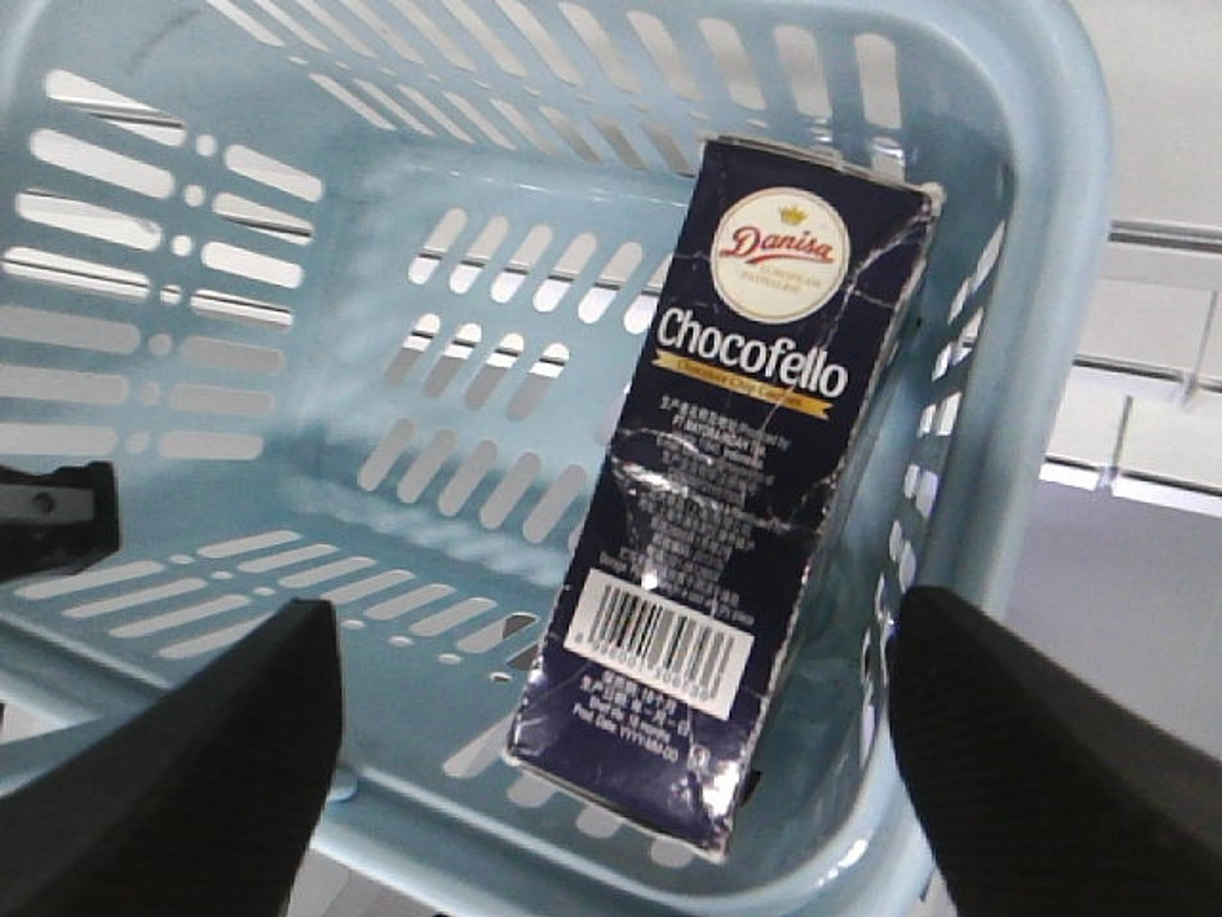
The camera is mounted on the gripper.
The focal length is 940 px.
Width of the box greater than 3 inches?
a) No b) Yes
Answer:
a
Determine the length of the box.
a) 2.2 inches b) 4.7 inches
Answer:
b
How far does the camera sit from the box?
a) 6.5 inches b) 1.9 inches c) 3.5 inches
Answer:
a
